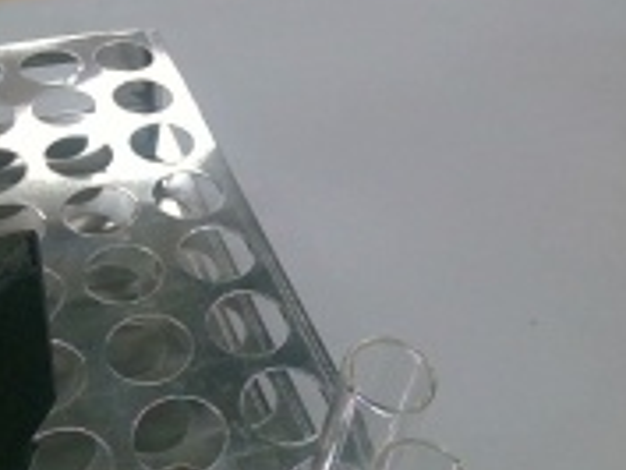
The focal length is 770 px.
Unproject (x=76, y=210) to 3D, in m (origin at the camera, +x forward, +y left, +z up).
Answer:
(0.198, 0.061, 0.006)

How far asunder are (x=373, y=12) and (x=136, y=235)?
29.0 centimetres

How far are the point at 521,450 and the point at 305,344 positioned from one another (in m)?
0.108

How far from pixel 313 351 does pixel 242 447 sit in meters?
0.030

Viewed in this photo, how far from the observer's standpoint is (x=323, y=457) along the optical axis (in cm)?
15.4

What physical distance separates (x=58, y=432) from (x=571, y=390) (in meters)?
0.182

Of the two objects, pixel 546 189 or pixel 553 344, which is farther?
pixel 546 189

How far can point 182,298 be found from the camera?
7.14 inches

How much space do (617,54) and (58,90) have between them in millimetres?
329

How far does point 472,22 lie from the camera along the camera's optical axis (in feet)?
1.467

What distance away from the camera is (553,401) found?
262 mm

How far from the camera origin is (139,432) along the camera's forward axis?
0.509 feet

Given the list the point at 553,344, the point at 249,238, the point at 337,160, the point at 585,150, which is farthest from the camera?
the point at 585,150

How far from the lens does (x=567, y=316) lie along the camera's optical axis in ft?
0.957

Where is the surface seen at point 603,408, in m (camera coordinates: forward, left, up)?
(0.262, -0.100, -0.060)

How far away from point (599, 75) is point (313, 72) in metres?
0.159

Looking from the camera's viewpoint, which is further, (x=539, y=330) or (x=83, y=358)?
(x=539, y=330)

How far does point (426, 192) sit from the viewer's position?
335 mm

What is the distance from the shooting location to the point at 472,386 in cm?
26.2

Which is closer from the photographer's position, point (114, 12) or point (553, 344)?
point (553, 344)

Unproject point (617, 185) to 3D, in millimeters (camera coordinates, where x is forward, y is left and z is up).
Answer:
(352, -140, 23)

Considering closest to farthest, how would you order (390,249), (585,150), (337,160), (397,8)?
(390,249), (337,160), (585,150), (397,8)

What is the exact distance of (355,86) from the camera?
1.268 feet
